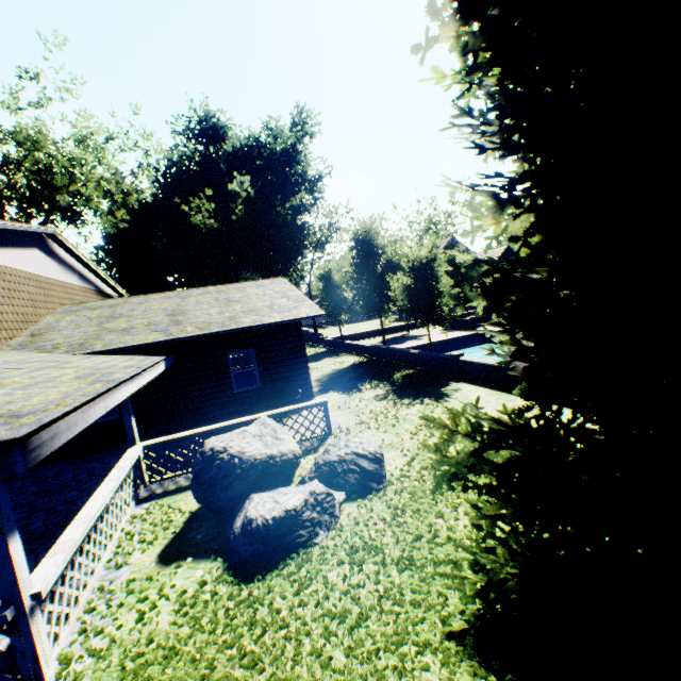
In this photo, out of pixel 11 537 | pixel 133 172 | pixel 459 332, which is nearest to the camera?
pixel 11 537

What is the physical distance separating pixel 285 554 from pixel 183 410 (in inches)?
362

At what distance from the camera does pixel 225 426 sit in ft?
29.3

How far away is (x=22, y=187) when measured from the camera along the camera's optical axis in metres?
27.0

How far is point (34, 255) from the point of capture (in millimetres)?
14430

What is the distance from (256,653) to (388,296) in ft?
64.4

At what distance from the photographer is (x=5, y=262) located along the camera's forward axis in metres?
12.4

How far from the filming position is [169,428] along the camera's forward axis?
1164cm

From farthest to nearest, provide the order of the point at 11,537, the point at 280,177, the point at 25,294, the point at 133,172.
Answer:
the point at 280,177, the point at 133,172, the point at 25,294, the point at 11,537

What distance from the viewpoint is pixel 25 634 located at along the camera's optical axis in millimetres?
3682

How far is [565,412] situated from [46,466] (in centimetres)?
1592

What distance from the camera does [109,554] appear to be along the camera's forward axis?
5918mm

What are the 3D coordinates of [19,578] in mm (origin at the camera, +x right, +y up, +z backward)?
(-3443, -2552, -3654)

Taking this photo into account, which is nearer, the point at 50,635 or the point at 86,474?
the point at 50,635

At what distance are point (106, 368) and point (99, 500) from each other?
298 centimetres

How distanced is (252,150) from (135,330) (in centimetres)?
4801

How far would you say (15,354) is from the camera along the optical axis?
9836mm

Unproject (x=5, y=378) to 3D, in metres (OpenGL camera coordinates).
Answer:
(-5.89, -0.66, -5.99)

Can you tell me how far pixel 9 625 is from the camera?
3.63 meters

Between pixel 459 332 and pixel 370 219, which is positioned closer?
pixel 370 219

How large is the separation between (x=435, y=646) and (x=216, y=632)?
103 inches

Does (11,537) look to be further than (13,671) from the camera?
No

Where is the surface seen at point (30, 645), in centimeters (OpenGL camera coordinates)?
(-337, -331, -370)
